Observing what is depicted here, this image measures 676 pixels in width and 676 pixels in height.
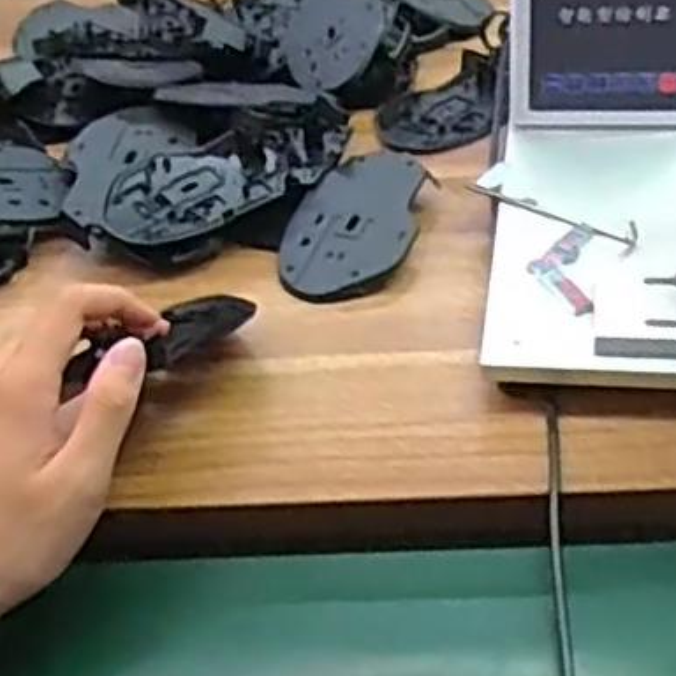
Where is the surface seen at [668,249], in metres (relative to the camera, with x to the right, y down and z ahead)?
(0.162, -0.044, 0.521)

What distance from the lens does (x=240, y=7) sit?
81.0 cm

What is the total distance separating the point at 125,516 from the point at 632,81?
0.36 metres

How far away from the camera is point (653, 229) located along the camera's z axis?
0.54 meters

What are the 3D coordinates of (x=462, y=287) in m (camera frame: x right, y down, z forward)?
(0.066, -0.027, 0.561)

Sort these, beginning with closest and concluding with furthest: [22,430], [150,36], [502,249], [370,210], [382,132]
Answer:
[22,430]
[502,249]
[370,210]
[382,132]
[150,36]

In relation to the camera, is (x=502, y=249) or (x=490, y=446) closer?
(x=490, y=446)

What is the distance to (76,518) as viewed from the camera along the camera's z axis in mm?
411

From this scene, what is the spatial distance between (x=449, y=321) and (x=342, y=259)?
68mm

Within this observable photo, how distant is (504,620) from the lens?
0.42 metres

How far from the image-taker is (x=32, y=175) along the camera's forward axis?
0.65 meters

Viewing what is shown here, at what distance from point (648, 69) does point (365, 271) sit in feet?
0.63

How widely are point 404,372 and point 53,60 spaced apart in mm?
403

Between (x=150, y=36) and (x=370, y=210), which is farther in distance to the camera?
(x=150, y=36)

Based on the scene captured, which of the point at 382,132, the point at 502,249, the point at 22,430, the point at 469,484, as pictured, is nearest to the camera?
the point at 22,430

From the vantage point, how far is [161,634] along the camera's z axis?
0.44 metres

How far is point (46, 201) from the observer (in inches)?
25.02

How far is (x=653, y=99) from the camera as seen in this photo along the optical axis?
0.59 m

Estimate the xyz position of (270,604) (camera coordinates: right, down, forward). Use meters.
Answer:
(-0.029, 0.112, 0.443)

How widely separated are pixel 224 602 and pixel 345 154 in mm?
287

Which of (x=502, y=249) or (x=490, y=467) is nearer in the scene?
(x=490, y=467)

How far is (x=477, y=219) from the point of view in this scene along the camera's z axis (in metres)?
0.59

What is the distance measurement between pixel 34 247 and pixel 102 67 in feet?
0.47
